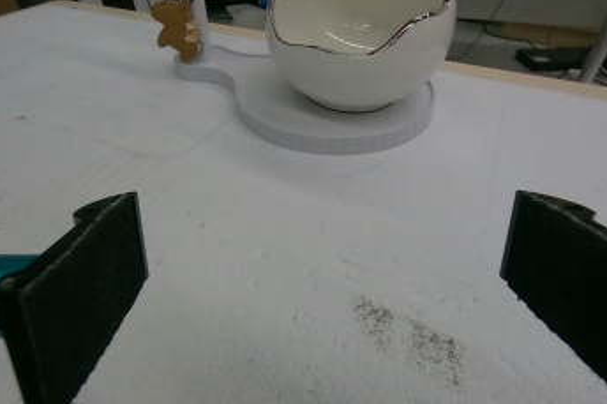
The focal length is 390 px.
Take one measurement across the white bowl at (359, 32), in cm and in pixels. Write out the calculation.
Real span ≈ 12.0 cm
Edge pixels: (270, 45), (449, 45)
Span in pixels = 449 - 270 = 179 px
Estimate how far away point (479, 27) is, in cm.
228.4
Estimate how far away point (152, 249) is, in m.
0.21
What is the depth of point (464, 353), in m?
0.17
